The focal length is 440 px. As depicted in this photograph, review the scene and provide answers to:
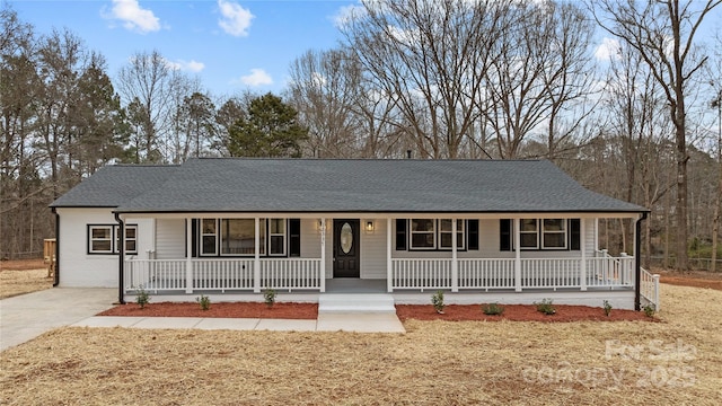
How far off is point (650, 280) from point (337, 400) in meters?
11.6

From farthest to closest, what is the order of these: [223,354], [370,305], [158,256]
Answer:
[158,256] > [370,305] > [223,354]

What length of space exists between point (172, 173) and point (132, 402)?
39.6 feet

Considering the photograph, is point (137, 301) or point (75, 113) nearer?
point (137, 301)

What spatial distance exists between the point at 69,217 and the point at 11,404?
10.6 meters

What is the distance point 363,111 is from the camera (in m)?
28.7

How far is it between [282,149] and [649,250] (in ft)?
77.2

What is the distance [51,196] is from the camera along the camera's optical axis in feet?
87.4

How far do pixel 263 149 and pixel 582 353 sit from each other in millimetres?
23664

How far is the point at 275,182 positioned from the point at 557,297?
29.3ft

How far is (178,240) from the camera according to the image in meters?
13.3

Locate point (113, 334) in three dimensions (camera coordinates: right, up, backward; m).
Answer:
(-4.93, -2.61, -8.68)

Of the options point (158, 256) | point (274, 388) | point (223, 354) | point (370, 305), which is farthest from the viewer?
point (158, 256)

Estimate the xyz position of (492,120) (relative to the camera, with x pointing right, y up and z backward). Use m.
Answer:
(8.18, 5.16, -27.16)

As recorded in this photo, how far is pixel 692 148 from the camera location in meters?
26.0

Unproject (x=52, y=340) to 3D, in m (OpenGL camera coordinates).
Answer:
(-5.81, -2.58, -8.22)

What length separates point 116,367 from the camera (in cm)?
685

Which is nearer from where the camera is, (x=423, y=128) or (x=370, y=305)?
(x=370, y=305)

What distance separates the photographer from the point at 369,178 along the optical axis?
47.2 feet

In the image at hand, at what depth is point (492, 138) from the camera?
3100 centimetres

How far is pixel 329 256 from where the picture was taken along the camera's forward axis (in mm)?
13656

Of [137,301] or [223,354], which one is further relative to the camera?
[137,301]

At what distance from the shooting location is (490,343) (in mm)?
8508
